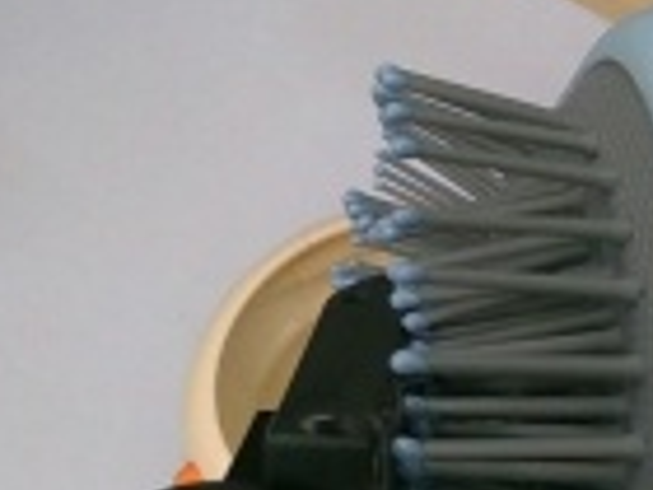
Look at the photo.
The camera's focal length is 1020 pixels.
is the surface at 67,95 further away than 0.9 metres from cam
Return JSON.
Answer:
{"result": false}
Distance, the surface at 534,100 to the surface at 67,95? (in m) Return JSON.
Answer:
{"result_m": 0.204}
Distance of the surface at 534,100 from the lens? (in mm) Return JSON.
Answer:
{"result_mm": 391}
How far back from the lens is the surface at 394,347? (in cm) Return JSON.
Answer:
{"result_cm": 8.7}
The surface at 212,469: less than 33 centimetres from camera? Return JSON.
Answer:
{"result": true}
